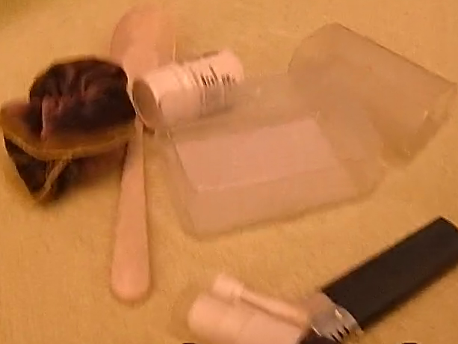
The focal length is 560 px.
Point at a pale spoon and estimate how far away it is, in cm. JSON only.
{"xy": [130, 222], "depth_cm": 21.4}
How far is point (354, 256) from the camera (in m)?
0.224
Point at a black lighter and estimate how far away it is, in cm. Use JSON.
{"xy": [399, 275], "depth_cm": 21.3}
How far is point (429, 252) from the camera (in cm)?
22.2
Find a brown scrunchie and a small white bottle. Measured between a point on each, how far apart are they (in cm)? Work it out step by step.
Brown scrunchie: pixel (66, 119), depth ≈ 19.7 cm
Small white bottle: pixel (190, 87), depth ≈ 23.6 cm
Difference across the image ≈ 4.5 cm
Depth difference = 23.6 - 19.7 = 3.9 cm
Distance = sqrt(difference across the image^2 + depth difference^2) = sqrt(4.5^2 + 3.9^2) = 6.0 cm
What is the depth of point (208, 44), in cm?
29.5
